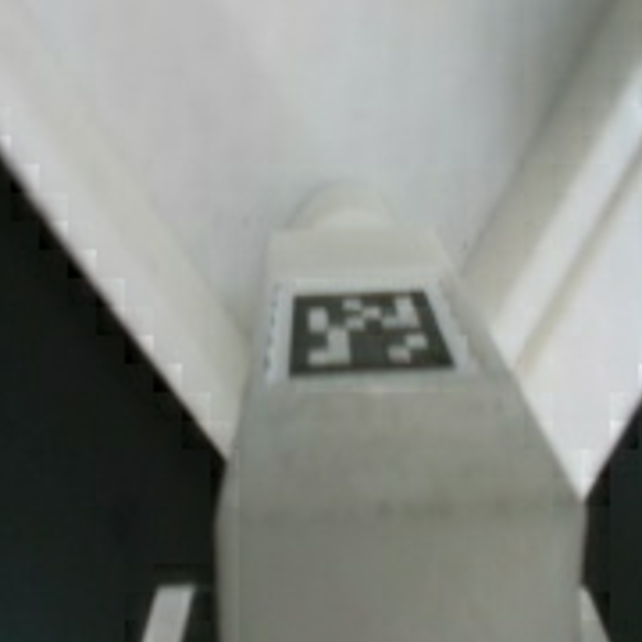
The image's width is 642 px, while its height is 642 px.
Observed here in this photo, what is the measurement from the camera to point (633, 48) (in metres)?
0.107

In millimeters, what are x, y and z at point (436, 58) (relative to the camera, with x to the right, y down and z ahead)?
(27, -34, 130)

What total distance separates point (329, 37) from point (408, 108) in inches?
0.80

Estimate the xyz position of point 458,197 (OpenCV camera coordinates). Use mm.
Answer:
(33, -17, 135)

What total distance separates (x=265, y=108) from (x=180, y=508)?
0.060m

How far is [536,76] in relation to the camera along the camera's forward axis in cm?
13.1

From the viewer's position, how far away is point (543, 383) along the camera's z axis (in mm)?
113

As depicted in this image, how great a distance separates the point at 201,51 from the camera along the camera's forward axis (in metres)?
0.128

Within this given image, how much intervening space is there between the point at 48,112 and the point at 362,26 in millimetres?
67

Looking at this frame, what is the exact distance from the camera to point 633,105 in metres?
0.107

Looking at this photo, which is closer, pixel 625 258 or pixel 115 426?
pixel 625 258

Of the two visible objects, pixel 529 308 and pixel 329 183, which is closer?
pixel 529 308

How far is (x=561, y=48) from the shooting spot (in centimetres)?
13.0

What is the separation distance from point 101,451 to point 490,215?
0.330 feet

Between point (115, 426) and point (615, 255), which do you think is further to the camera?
point (115, 426)

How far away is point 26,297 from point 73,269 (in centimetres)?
1.2

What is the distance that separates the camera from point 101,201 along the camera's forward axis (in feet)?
0.374

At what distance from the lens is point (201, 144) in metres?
0.130

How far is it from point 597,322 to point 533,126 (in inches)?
1.32

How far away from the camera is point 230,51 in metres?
0.128

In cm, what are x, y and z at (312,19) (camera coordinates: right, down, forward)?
(-0.2, -3.8, 12.8)
